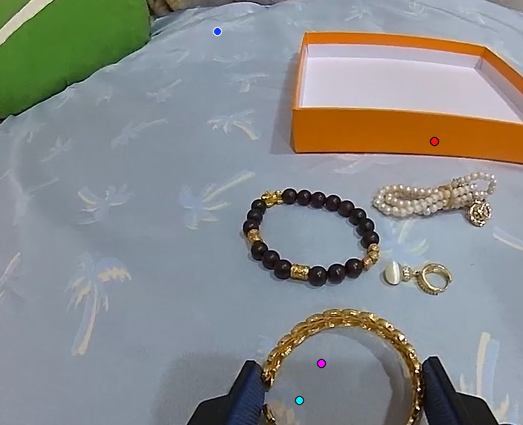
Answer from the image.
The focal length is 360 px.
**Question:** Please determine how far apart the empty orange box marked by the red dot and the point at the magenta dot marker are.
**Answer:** about 158 mm

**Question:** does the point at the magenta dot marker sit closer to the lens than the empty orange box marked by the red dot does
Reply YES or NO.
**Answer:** YES

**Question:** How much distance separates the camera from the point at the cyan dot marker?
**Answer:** about 116 mm

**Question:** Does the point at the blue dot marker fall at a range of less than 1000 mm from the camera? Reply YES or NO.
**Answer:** YES

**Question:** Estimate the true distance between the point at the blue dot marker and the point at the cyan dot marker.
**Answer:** about 458 mm

